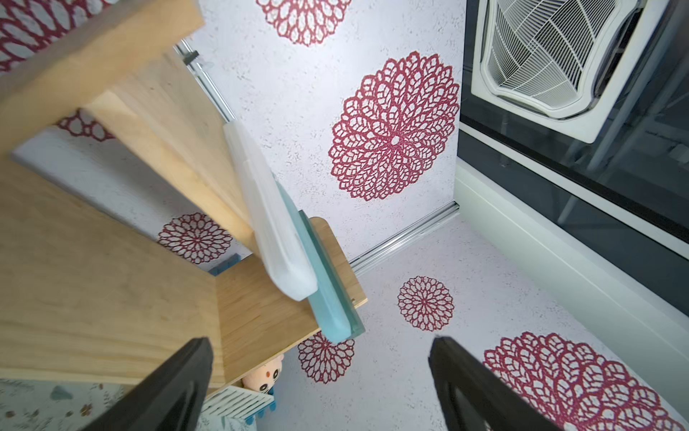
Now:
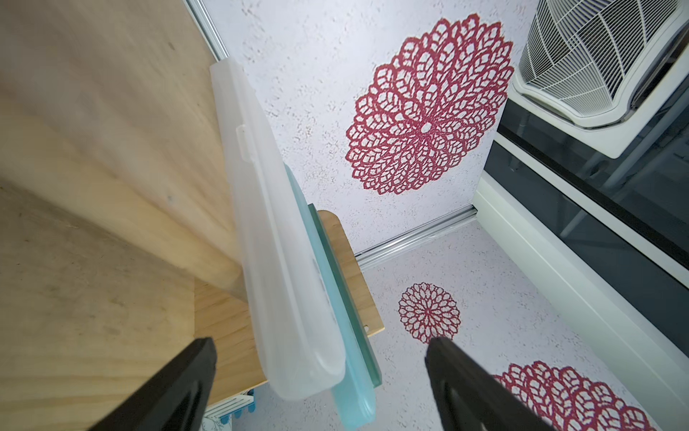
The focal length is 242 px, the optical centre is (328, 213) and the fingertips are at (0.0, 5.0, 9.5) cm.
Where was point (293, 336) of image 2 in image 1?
[284, 258]
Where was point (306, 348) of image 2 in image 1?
[288, 264]
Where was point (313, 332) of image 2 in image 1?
[291, 257]
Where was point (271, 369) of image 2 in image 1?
[272, 276]
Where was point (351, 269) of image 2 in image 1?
[339, 259]
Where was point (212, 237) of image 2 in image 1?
[239, 214]
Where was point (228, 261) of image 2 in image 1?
[247, 227]
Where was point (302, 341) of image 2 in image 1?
[286, 260]
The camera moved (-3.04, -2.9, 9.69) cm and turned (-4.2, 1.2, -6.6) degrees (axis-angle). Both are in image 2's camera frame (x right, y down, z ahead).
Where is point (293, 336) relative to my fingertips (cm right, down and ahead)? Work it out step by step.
In image 1: (284, 258)
Lens distortion: small
With the camera's turn undone = (284, 258) rotated by (4.2, -1.2, 6.6) degrees = (275, 234)
Shift in y = 234 - 336 = -102 px
Pixels from centre = 234 - 213 = 21 px
Depth = (focal length * move down - pixels from centre * move ahead) / shift = (242 * (-2.9) - 21 * 9.69) / (-102) = (-701.8 - 203.49) / (-102) = -905.29 / (-102) = 8.9 cm
Right of the camera ~ -1.3 cm
Down from the camera ~ 4.2 cm
Offset = (right, down, depth) - fingertips = (-1.3, 4.2, 8.9) - (0.0, 5.0, 9.5) = (-1.3, -0.8, -0.6) cm
Is that point where the fingertips would close? maybe
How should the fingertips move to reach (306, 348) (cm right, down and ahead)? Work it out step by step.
In image 1: (288, 264)
Lens distortion: small
With the camera's turn undone = (288, 264) rotated by (4.2, -1.2, 6.6) degrees = (279, 241)
Shift in y = 241 - 348 = -107 px
Pixels from centre = 241 - 213 = 28 px
Depth = (focal length * move down - pixels from centre * move ahead) / shift = (242 * (-2.9) - 28 * 9.69) / (-107) = (-701.8 - 271.32) / (-107) = -973.12 / (-107) = 9.1 cm
Right of the camera ~ -0.8 cm
Down from the camera ~ 4.7 cm
Offset = (right, down, depth) - fingertips = (-0.8, 4.7, 9.1) - (0.0, 5.0, 9.5) = (-0.8, -0.3, -0.4) cm
Is that point where the fingertips would close? yes
